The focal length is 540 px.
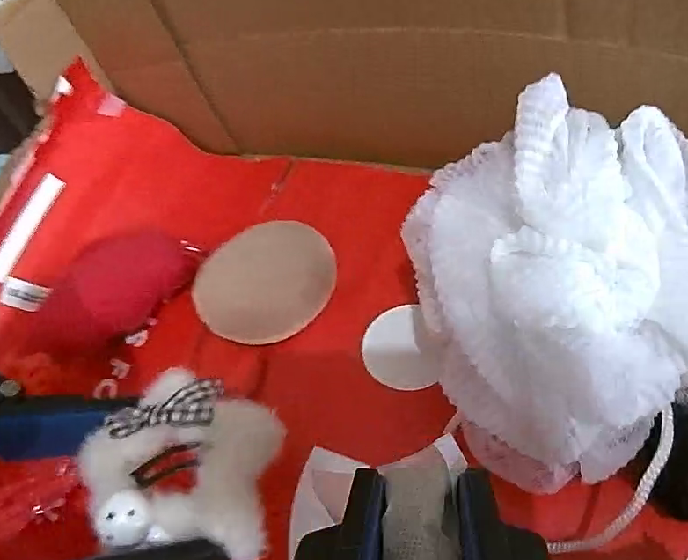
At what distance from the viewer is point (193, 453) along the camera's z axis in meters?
0.139

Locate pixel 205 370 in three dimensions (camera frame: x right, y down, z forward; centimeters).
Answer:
(-5.3, 3.3, 19.9)

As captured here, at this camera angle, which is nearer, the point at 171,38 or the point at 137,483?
the point at 137,483

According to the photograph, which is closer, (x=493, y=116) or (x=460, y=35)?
(x=460, y=35)

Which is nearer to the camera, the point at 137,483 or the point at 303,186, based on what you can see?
the point at 137,483

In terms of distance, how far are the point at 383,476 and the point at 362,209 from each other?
0.419ft

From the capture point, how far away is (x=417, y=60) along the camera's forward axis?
6.99 inches

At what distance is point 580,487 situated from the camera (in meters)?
0.135

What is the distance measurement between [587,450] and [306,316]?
0.353 ft

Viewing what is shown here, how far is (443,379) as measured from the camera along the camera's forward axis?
0.142 m

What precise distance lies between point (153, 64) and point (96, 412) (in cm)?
17.0

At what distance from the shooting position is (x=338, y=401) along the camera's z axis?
6.86 inches

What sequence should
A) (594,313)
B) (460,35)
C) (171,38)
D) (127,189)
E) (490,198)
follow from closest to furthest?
(594,313), (490,198), (460,35), (171,38), (127,189)

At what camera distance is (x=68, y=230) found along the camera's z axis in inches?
9.62

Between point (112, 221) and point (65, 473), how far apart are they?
124 mm

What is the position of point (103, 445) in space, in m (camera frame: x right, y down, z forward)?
(-0.070, 0.045, 0.140)

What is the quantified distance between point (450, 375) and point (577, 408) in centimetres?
3.6

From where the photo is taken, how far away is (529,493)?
139 millimetres

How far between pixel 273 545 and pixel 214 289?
0.315 ft

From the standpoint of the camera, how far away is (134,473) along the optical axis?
13.4 centimetres

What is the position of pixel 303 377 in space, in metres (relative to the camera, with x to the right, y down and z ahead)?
(-0.014, 0.033, 0.184)

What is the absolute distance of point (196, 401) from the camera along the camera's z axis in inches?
5.77

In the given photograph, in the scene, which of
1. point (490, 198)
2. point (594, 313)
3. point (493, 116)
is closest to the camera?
point (594, 313)
